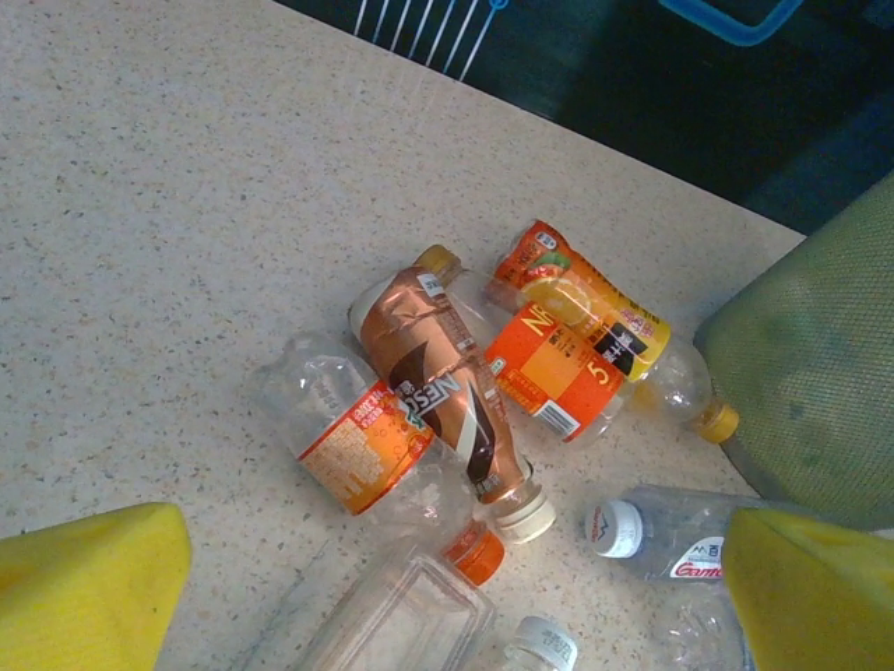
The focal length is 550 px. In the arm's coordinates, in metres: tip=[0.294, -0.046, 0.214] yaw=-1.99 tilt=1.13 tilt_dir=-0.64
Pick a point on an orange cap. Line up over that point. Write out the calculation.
Orange cap: at (477, 554)
Going straight down, the gripper lands at: (272, 640)
Error right in the picture ≈ 0.089 m
Error up in the picture ≈ 0.041 m
Picture right, in the arm's axes = (cos(yaw), sin(yaw)) = (cos(-1.99), sin(-1.99)) = (-0.407, -0.913)
Picture up, in the arm's axes = (-sin(yaw), cos(yaw)) = (0.913, -0.407)
Move = error right × picture right + error up × picture up = 0.089 × (-0.407, -0.913) + 0.041 × (0.913, -0.407) = (0.001, -0.098) m
Target = tip + move = (0.294, -0.046) + (0.001, -0.098) = (0.295, -0.144) m
Distance to move = √(0.001² + (-0.098)²) = 0.098 m
Lined up before the move (within 0.02 m)? 0.098 ≥ 0.02, so no
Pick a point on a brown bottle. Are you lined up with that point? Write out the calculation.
Brown bottle: at (447, 376)
Going straight down, the gripper lands at: (272, 640)
Error right in the picture ≈ 0.060 m
Error up in the picture ≈ 0.123 m
Picture right, in the arm's axes = (cos(yaw), sin(yaw)) = (cos(-1.99), sin(-1.99)) = (-0.407, -0.913)
Picture up, in the arm's axes = (-sin(yaw), cos(yaw)) = (0.913, -0.407)
Move = error right × picture right + error up × picture up = 0.060 × (-0.407, -0.913) + 0.123 × (0.913, -0.407) = (0.088, -0.105) m
Target = tip + move = (0.294, -0.046) + (0.088, -0.105) = (0.382, -0.151) m
Distance to move = √(0.088² + (-0.105)²) = 0.137 m
Lined up (within 0.02 m)? 0.137 ≥ 0.02, so no
